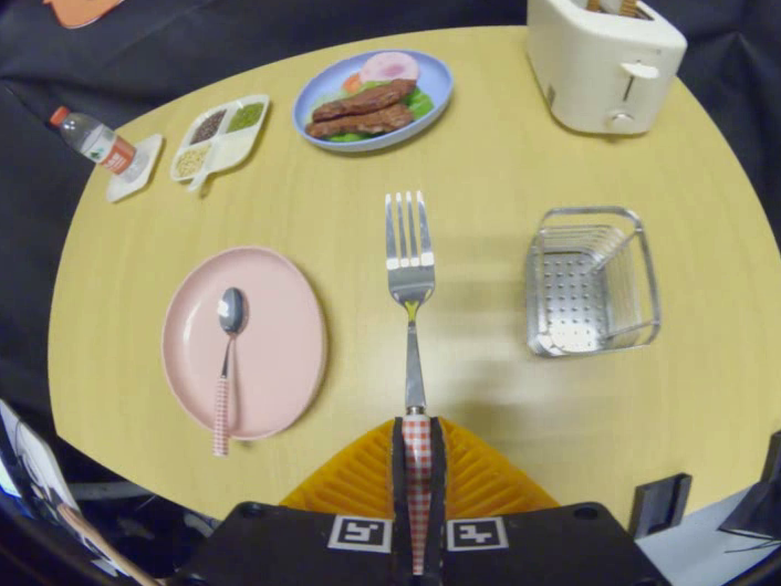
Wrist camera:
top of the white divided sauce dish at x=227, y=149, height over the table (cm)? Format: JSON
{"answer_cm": 2.8}
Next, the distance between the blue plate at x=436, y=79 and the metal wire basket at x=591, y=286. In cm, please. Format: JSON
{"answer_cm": 34.6}
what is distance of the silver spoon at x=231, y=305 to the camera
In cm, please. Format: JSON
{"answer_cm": 32.3}
